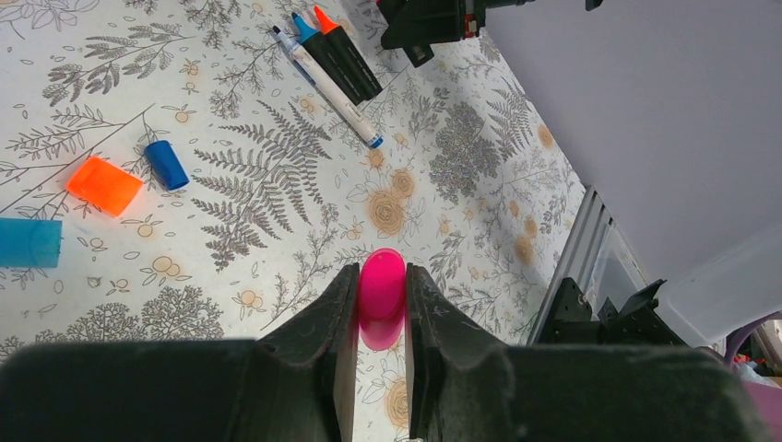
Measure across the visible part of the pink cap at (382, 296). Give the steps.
Physical size ≈ 3.3 cm
Edge pixels: (382, 249), (382, 350)
Size in pixels = 350 - 249 = 101 px
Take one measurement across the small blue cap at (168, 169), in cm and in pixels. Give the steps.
Physical size ≈ 3.5 cm
Edge pixels: (153, 142), (179, 188)
Size in pixels = √((179 - 153)² + (188 - 142)²) = 53 px
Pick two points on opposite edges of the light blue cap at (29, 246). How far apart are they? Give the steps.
Physical size ≈ 2.6 cm
Edge pixels: (29, 267), (31, 219)
Size in pixels = √((31 - 29)² + (267 - 219)²) = 48 px
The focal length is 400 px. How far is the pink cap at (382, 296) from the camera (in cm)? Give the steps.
Distance from the camera = focal length × physical size / size in pixels = 400 × 3.3 / 101 = 13.1 cm
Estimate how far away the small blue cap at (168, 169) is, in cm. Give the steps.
Distance from the camera = focal length × physical size / size in pixels = 400 × 3.5 / 53 = 26.4 cm
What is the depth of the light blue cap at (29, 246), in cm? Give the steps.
Distance from the camera = focal length × physical size / size in pixels = 400 × 2.6 / 48 = 21.7 cm
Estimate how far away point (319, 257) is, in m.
0.33
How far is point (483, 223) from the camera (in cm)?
47.1
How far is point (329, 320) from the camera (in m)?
0.09
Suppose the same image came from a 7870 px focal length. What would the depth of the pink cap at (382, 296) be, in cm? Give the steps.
Distance from the camera = focal length × physical size / size in pixels = 7870 × 3.3 / 101 = 257.1 cm
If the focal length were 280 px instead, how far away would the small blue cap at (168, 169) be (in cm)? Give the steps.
Distance from the camera = focal length × physical size / size in pixels = 280 × 3.5 / 53 = 18.5 cm
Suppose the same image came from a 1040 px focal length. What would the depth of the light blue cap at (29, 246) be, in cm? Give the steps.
Distance from the camera = focal length × physical size / size in pixels = 1040 × 2.6 / 48 = 56.3 cm
